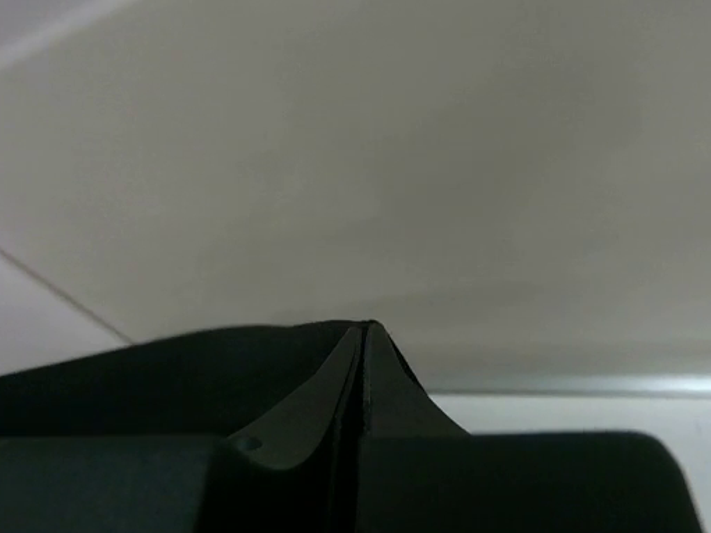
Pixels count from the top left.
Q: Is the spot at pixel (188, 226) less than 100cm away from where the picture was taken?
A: yes
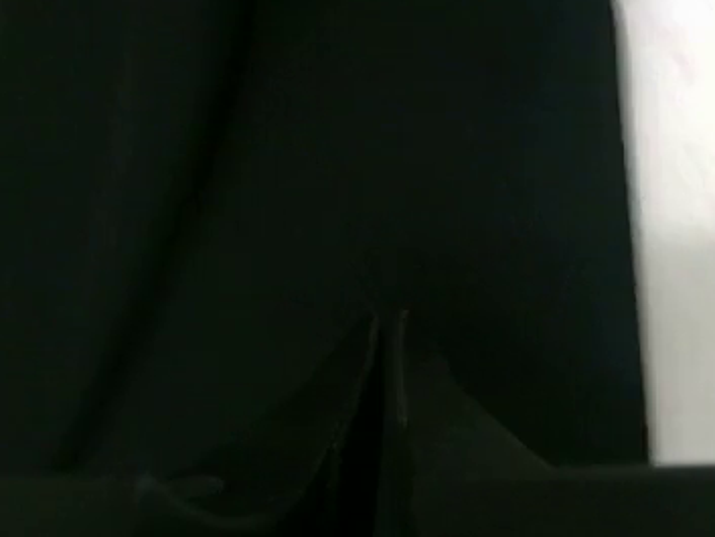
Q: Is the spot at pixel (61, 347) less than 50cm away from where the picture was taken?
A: yes
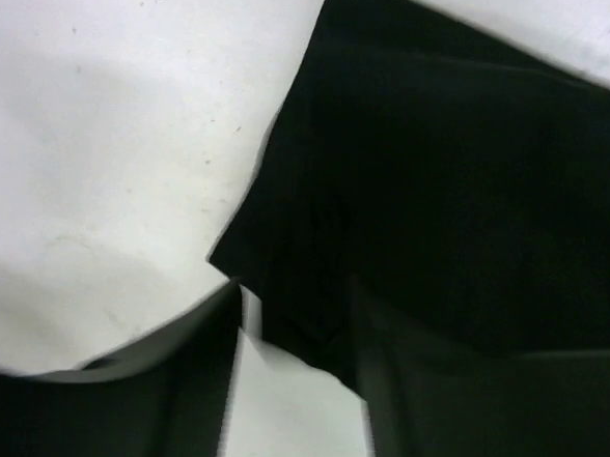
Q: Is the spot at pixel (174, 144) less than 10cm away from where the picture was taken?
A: no
